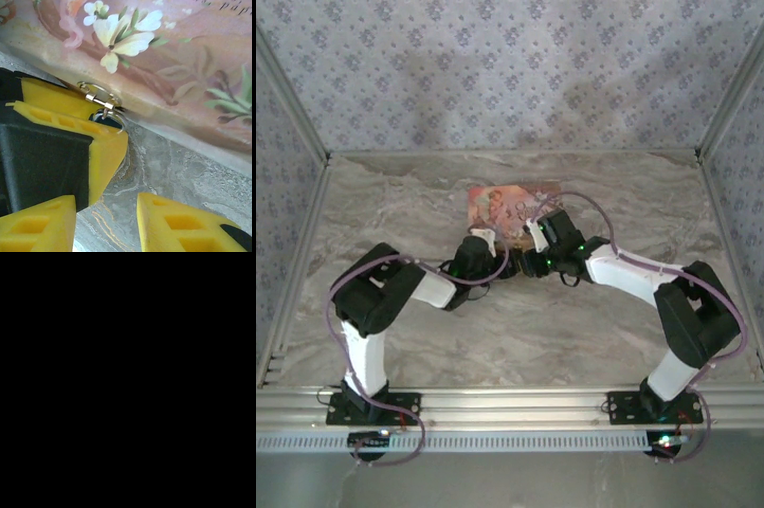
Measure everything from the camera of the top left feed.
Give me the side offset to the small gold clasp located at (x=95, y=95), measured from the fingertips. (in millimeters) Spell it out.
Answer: five millimetres left
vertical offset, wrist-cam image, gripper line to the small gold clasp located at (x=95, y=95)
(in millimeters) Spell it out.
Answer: forty-two millimetres up
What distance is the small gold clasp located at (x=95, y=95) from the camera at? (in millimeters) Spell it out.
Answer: one hundred four millimetres
